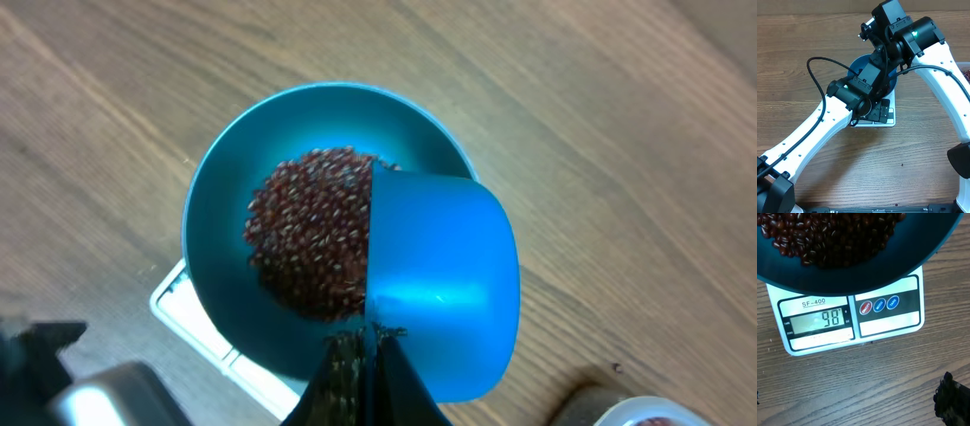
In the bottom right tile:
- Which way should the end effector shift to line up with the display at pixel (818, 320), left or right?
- Left
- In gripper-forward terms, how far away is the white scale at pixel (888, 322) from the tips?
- 11.2cm
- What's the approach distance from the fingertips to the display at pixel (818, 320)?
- 10.3cm
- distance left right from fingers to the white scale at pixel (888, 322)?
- Right 4.1cm
